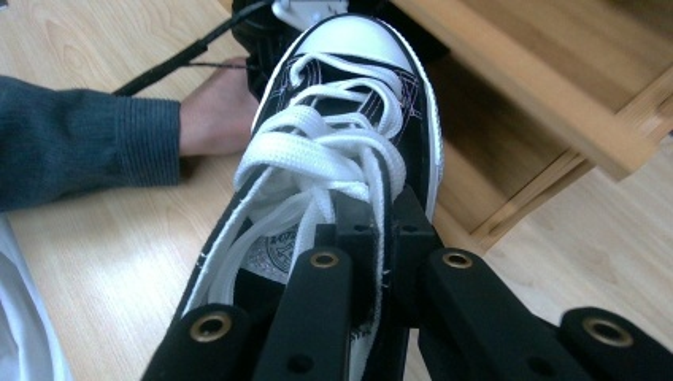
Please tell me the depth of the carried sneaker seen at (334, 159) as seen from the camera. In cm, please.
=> Around 9.7 cm.
